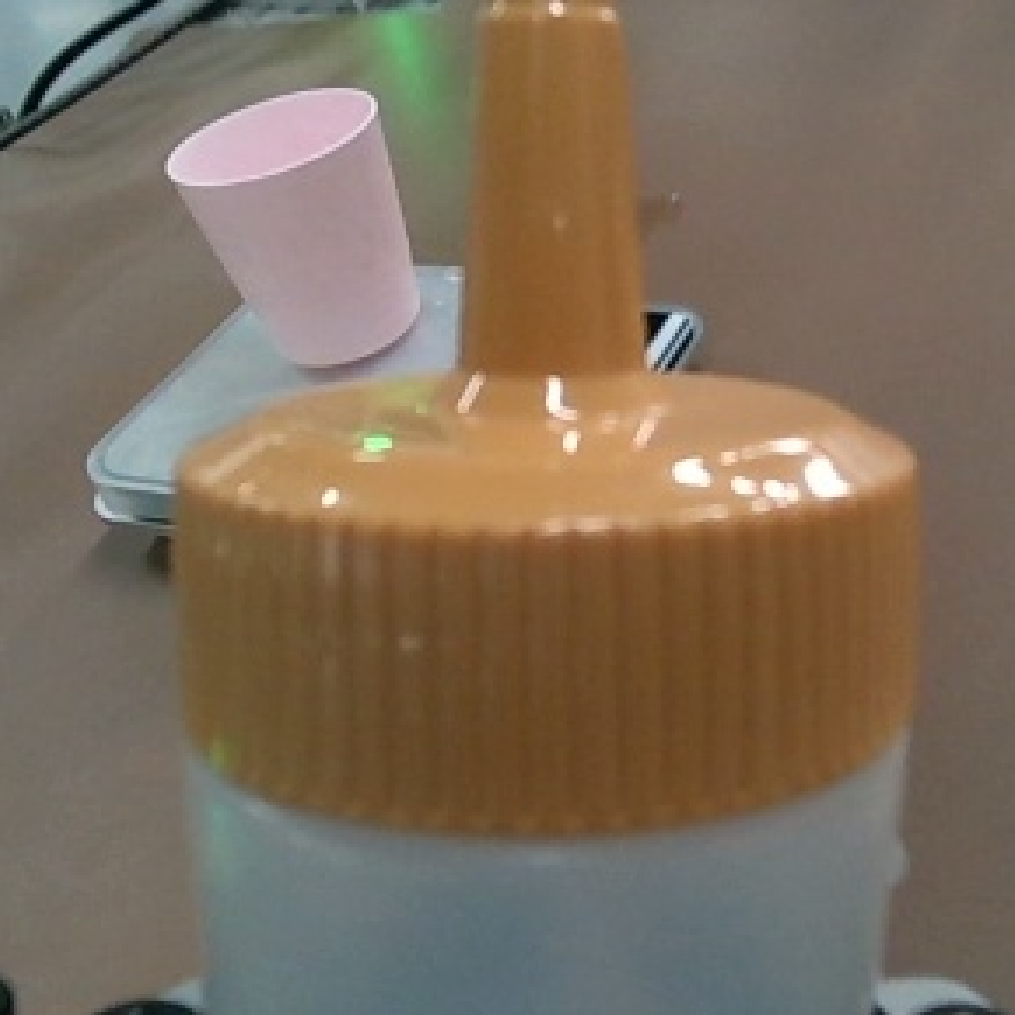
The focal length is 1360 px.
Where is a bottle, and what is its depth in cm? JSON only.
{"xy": [554, 614], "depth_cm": 7.1}
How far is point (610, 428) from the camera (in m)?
0.09
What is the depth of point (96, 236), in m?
0.74
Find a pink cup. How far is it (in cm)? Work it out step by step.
Pixel: (288, 183)
Edges: (219, 251), (400, 208)
Size in pixels = sqrt((400 - 219)^2 + (251 - 208)^2) = 186 px
True size ≈ 6.4 cm
Depth = focal length * true size / size in pixels = 1360 * 6.4 / 186 = 46.8 cm
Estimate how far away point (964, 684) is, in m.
0.38
